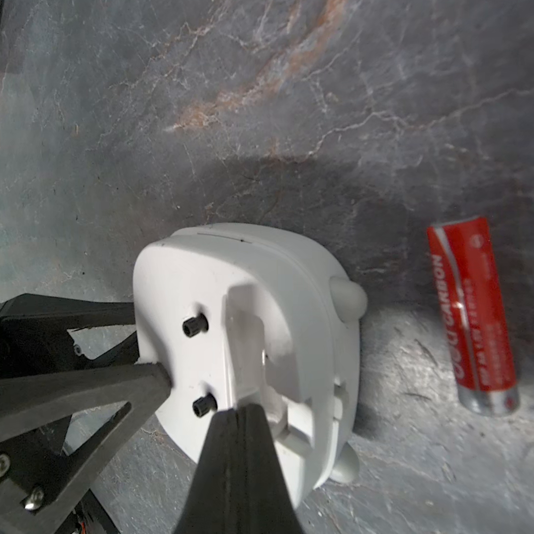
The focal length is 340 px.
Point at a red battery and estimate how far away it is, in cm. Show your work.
Location: (463, 261)
Endpoints: (455, 222), (491, 415)
Span in the image = sqrt((491 - 455)^2 + (415 - 222)^2) = 196 px
Real span: about 4.7 cm
Distance = focal length * real span / span in the image = 340 * 4.7 / 196 = 8.2 cm
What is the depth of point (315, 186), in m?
0.122
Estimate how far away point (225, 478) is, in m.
0.069
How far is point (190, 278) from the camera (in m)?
0.123
